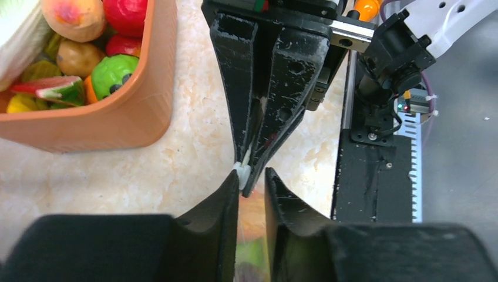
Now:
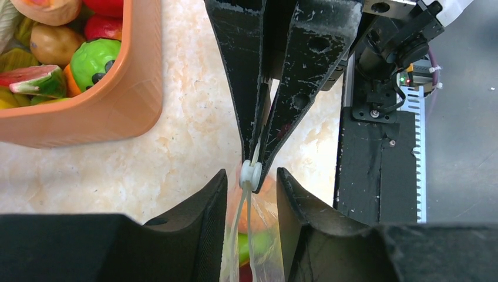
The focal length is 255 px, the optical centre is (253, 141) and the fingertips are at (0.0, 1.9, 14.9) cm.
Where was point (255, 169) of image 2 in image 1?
[244, 170]
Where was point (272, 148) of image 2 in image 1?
[260, 154]
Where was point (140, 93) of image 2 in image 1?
[151, 105]
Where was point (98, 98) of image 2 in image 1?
[114, 106]
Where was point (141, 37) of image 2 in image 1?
[157, 55]
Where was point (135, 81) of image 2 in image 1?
[148, 93]
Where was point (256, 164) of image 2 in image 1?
[245, 166]
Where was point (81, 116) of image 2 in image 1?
[96, 122]
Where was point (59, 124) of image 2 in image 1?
[74, 129]
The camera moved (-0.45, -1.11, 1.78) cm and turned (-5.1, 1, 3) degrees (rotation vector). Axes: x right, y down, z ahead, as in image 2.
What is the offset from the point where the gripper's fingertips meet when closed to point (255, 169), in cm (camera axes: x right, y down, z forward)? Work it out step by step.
Match in image 1: (244, 170)
Lens distortion: small
Corrected for the turn = (244, 170) rotated by (5.1, -1, -3) degrees = (241, 148)
Shift in y = 148 - 169 = -21 px
Pixels from centre = 148 - 141 = 7 px
Depth = (focal length * move down - pixels from centre * move ahead) / shift = (255 * (-1.11) - 7 * 1.78) / (-21) = (-283.05 - 12.46) / (-21) = -295.51 / (-21) = 14.1 cm
Right of the camera = (x - centre x) * depth / focal length = (255 - 253) * 14.1 / 255 = 0.1 cm
Down from the camera = (y - centre y) * depth / focal length = (169 - 141) * 14.1 / 255 = 1.5 cm
Offset = (right, down, depth) - fingertips = (0.1, 1.5, 14.1) - (0.0, 1.9, 14.9) = (0.1, -0.4, -0.8) cm
If I closed now, would that point be between the fingertips? yes
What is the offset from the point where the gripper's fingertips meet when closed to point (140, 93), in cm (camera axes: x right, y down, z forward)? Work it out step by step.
Match in image 1: (151, 105)
Lens distortion: small
Corrected for the turn = (151, 105) rotated by (5.1, -1, -3) degrees = (142, 87)
Shift in y = 87 - 93 = -6 px, too small to triangulate
Depth by eye: about 32.4 cm
Right of the camera = (x - centre x) * depth / focal length = (140 - 253) * 32.4 / 255 = -14.4 cm
Down from the camera = (y - centre y) * depth / focal length = (93 - 141) * 32.4 / 255 = -6.1 cm
Offset = (right, down, depth) - fingertips = (-14.4, -6.1, 32.4) - (0.0, 1.9, 14.9) = (-14.4, -8.0, 17.5) cm
If I closed now, would that point be between the fingertips? no
